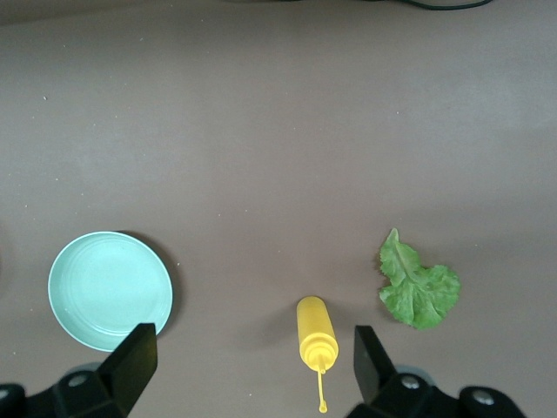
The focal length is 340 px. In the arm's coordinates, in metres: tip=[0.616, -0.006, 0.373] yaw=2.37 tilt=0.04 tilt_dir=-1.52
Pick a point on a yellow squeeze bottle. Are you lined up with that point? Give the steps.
Yellow squeeze bottle: pixel (316, 334)
Where the gripper would land: (279, 227)
Error right in the picture ≈ 0.048 m
Error up in the picture ≈ -0.117 m
Picture right, in the arm's axes = (cos(yaw), sin(yaw)) = (cos(2.37), sin(2.37)) = (-0.717, 0.697)
Picture up, in the arm's axes = (-sin(yaw), cos(yaw)) = (-0.697, -0.717)
Move = error right × picture right + error up × picture up = 0.048 × (-0.717, 0.697) + (-0.117) × (-0.697, -0.717) = (0.047, 0.117) m
Goal = tip + move = (0.616, -0.006) + (0.047, 0.117) = (0.663, 0.111) m
Distance to move = √(0.047² + 0.117²) = 0.126 m
Lined up (within 0.02 m)? 0.126 ≥ 0.02, so no
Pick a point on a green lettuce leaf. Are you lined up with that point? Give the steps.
Green lettuce leaf: pixel (420, 295)
Where the gripper would land: (279, 227)
Error right in the picture ≈ 0.224 m
Error up in the picture ≈ -0.111 m
Picture right, in the arm's axes = (cos(yaw), sin(yaw)) = (cos(2.37), sin(2.37)) = (-0.717, 0.697)
Picture up, in the arm's axes = (-sin(yaw), cos(yaw)) = (-0.697, -0.717)
Move = error right × picture right + error up × picture up = 0.224 × (-0.717, 0.697) + (-0.111) × (-0.697, -0.717) = (-0.083, 0.236) m
Goal = tip + move = (0.616, -0.006) + (-0.083, 0.236) = (0.533, 0.230) m
Distance to move = √((-0.083)² + 0.236²) = 0.250 m
Lined up (within 0.02 m)? 0.250 ≥ 0.02, so no
